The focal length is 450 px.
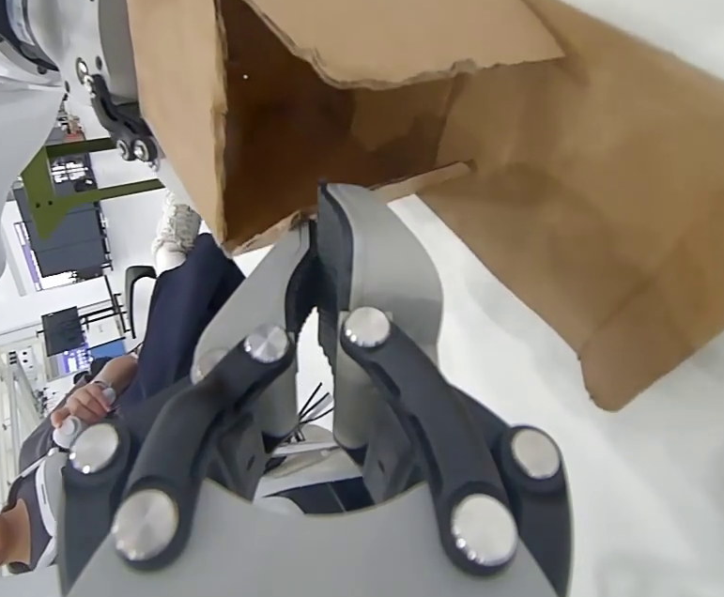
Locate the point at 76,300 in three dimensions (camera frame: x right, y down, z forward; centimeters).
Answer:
(-340.9, 5.1, 509.5)

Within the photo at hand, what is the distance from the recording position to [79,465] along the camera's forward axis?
67 millimetres

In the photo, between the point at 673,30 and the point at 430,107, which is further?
the point at 430,107

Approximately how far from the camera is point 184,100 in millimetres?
113

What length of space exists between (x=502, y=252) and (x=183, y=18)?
0.370 ft

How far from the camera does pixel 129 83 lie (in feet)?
0.52

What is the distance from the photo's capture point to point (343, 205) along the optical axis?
101 millimetres

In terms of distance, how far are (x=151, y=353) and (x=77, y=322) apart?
17.041 feet

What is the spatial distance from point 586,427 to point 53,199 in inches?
40.80

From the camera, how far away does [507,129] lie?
0.12 meters

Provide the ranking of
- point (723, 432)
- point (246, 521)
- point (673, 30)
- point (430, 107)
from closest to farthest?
point (246, 521), point (673, 30), point (723, 432), point (430, 107)

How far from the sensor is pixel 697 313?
0.337 feet

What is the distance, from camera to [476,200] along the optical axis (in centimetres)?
14.2

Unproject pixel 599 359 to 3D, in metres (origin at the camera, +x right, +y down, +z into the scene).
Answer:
(0.064, 0.017, 0.128)

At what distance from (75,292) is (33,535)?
199.60 inches

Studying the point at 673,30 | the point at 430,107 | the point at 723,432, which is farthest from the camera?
the point at 430,107

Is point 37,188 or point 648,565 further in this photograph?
point 37,188

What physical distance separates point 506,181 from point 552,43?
0.04 m

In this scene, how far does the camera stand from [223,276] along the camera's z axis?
701 millimetres

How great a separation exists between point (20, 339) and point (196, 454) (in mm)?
6535

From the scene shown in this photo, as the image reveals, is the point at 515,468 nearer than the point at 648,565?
Yes

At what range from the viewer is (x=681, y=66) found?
8.5cm

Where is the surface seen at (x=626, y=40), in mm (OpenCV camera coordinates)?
(59, -56, 90)
